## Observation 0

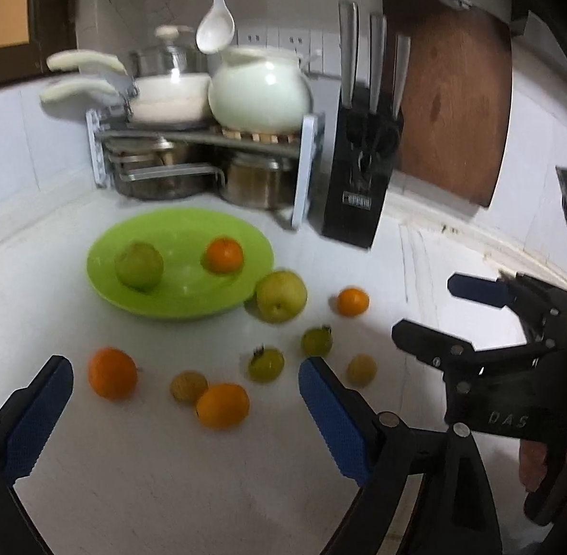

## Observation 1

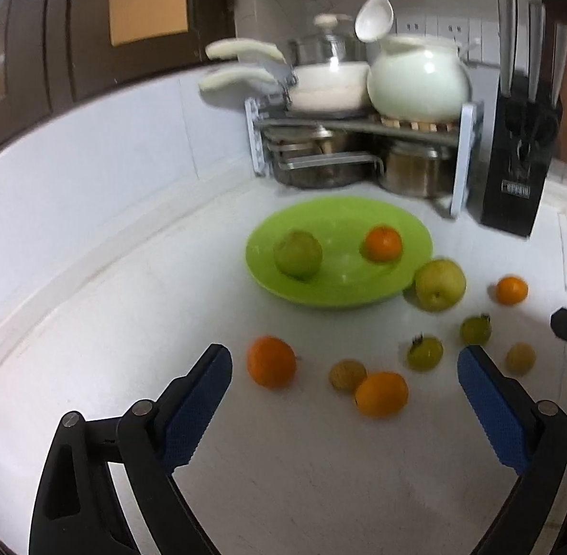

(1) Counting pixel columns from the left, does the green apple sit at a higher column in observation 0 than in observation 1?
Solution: no
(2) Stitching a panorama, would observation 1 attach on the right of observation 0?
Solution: no
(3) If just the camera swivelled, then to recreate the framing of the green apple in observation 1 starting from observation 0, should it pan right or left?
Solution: left
